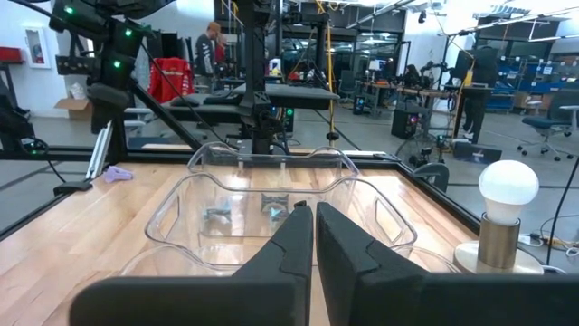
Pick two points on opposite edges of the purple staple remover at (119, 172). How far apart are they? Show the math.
Physical size ≈ 5.5 cm
Opposite edges: (104, 175), (130, 171)
Apparent size = √((130 − 104)² + (175 − 171)²) = 26 px
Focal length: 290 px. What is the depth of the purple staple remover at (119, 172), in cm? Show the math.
Distance from the camera = focal length × physical size ÷ apparent size = 290 × 5.5 ÷ 26 = 61.3 cm
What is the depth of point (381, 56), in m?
4.670
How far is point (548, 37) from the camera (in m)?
4.251
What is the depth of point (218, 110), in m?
1.177
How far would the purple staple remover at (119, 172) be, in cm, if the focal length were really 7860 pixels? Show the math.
Distance from the camera = focal length × physical size ÷ apparent size = 7860 × 5.5 ÷ 26 = 1662.7 cm
